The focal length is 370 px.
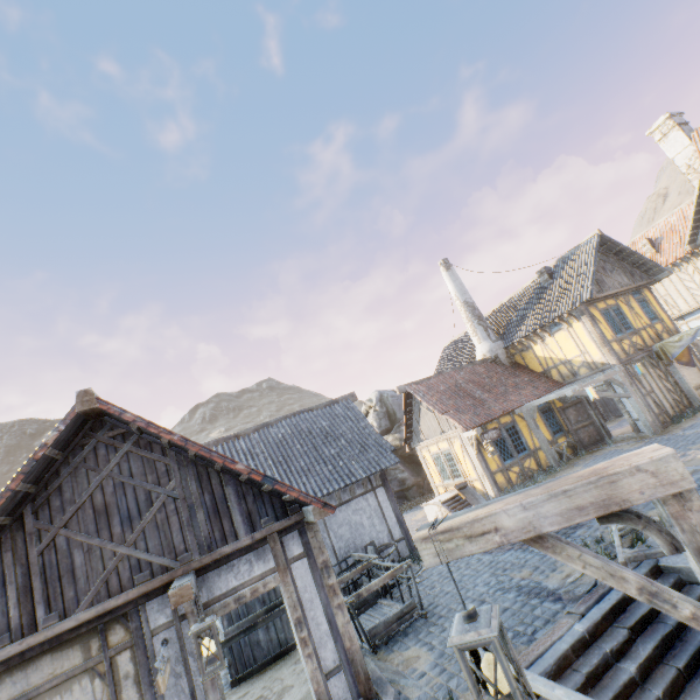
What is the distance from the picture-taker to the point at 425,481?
22206 mm

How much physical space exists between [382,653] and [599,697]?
391cm

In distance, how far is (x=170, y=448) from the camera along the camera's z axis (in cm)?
638

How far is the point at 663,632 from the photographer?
5500 mm

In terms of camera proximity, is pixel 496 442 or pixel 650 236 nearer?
pixel 496 442

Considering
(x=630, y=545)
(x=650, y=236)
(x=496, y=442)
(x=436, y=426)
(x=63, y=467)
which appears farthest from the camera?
(x=650, y=236)

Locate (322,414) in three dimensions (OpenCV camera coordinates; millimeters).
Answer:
(-1066, 2556, 14728)

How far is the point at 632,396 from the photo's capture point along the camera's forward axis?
15.1 meters

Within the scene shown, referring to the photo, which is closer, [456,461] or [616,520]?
[616,520]

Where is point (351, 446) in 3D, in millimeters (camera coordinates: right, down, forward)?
(72, 3426, 13313)

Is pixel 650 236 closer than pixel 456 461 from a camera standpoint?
No

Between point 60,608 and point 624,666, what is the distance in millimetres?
7818

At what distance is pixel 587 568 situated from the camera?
2.08m

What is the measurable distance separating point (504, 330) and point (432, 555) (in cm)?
2049

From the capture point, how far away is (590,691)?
5060mm

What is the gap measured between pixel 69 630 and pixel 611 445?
726 inches

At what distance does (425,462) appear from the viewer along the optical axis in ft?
60.4

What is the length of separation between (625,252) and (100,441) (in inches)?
871

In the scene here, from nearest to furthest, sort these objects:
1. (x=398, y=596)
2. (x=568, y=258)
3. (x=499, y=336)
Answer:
(x=398, y=596), (x=568, y=258), (x=499, y=336)

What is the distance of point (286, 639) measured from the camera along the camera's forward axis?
941cm

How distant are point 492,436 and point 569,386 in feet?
13.7

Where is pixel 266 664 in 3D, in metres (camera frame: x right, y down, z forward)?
(-1.98, 7.49, 9.04)

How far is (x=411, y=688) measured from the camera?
6056 millimetres
